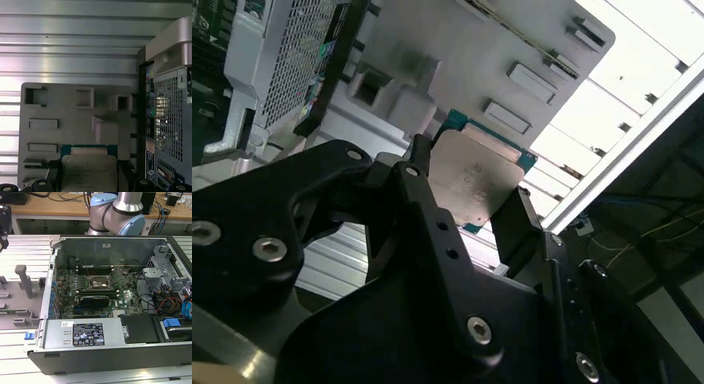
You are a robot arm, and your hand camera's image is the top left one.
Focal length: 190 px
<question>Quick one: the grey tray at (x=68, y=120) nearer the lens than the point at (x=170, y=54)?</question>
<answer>no</answer>
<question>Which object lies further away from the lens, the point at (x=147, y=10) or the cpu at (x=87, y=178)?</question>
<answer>point at (x=147, y=10)</answer>
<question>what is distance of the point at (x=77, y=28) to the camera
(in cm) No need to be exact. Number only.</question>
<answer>39</answer>
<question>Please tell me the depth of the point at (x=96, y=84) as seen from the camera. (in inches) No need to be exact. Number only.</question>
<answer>15</answer>
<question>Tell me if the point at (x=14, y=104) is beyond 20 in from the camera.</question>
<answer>no</answer>
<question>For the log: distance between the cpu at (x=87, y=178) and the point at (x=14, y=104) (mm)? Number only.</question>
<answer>281</answer>
